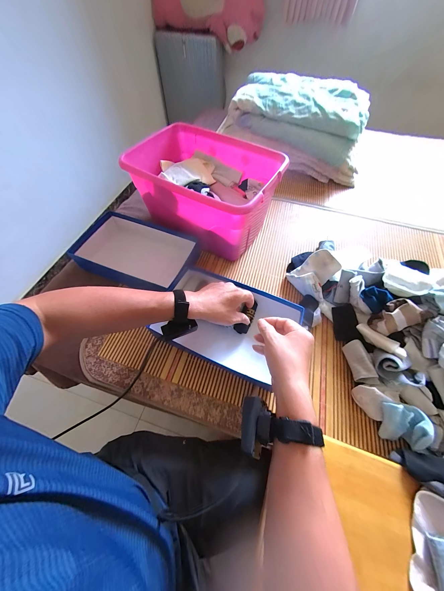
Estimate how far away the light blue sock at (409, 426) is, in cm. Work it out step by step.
Edges: (378, 431), (434, 431)
True size ≈ 10.6 cm
Apparent size = 434 − 378 = 56 px
Focal length ≈ 210 px
Distance = focal length × true size ÷ apparent size = 210 × 10.6 ÷ 56 = 39.8 cm
